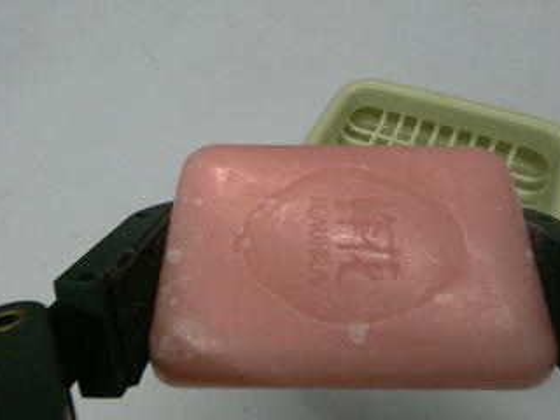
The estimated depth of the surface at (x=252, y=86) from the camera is 270mm.
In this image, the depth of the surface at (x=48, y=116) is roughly 294mm.
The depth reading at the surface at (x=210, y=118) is 260mm.
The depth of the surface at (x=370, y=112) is 214mm.
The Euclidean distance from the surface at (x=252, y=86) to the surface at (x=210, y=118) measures 39mm.
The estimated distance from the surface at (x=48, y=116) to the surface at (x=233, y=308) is 293mm.
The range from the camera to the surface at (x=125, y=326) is 70mm.
